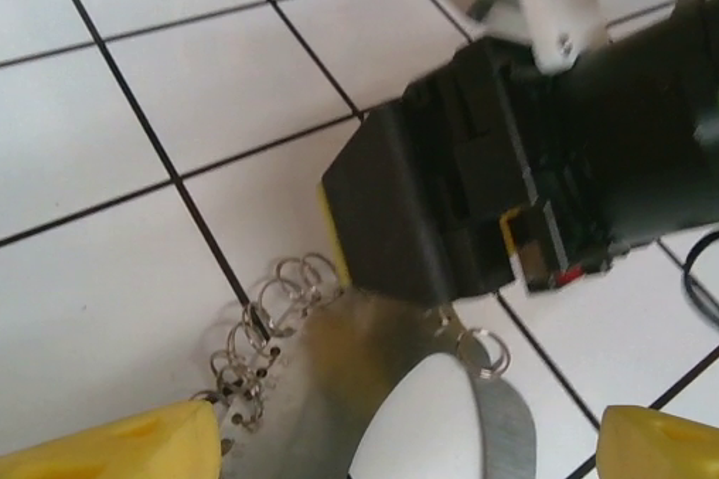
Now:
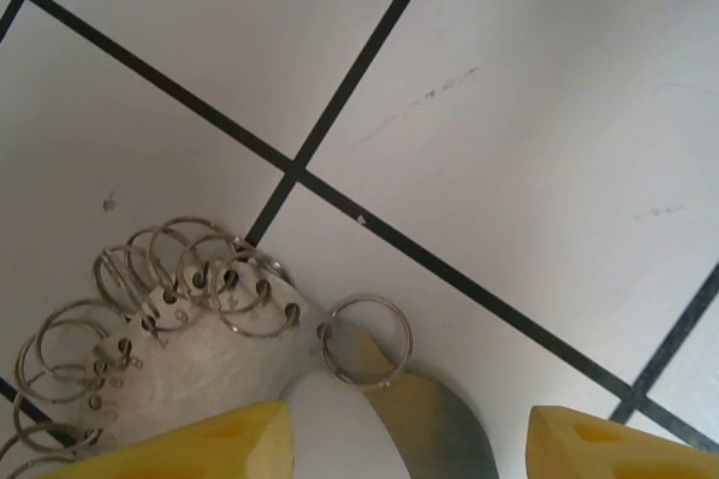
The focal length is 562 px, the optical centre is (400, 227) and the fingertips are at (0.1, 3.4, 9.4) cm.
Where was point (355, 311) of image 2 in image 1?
[481, 335]
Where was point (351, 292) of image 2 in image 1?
[481, 325]
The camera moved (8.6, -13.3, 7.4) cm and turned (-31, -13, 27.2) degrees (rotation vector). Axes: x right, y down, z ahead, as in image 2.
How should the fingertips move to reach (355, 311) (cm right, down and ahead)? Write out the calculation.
In image 1: (481, 335)
Lens distortion: small
Corrected for the turn = (481, 335) rotated by (31, 13, -27.2) degrees = (595, -64)
Parallax in y = -64 − 311 = -375 px
Pixels from centre = -64 − 227 = -291 px
Depth = (focal length × move down − pixels from centre × move ahead) / parallax = (562 × (-13.3) − (-291) × 7.4) / (-375) = (-7474.6 − (-2153.4)) / (-375) = -5321.2 / (-375) = 14.2 cm
Right of the camera = (x − centre x) × depth / focal length = (355 − 400) × 14.2 / 562 = -1.1 cm
Down from the camera = (y − centre y) × depth / focal length = (311 − 227) × 14.2 / 562 = 2.1 cm
From the fingertips = (right, down, depth) − fingertips = (-1.1, 2.1, 14.2) − (0.1, 3.4, 9.4) = (-1.2, -1.3, 4.8) cm
Between the fingers? no
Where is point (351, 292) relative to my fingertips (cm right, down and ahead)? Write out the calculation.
In image 1: (481, 325)
Lens distortion: small
Corrected for the turn = (481, 325) rotated by (31, 13, -27.2) degrees = (591, -75)
Parallax in y = -75 − 292 = -367 px
Pixels from centre = -75 − 227 = -302 px
Depth = (focal length × move down − pixels from centre × move ahead) / parallax = (562 × (-13.3) − (-302) × 7.4) / (-367) = (-7474.6 − (-2234.8)) / (-367) = -5239.8 / (-367) = 14.3 cm
Right of the camera = (x − centre x) × depth / focal length = (351 − 400) × 14.3 / 562 = -1.2 cm
Down from the camera = (y − centre y) × depth / focal length = (292 − 227) × 14.3 / 562 = 1.7 cm
From the fingertips = (right, down, depth) − fingertips = (-1.2, 1.7, 14.3) − (0.1, 3.4, 9.4) = (-1.3, -1.7, 4.9) cm
Between the fingers? no
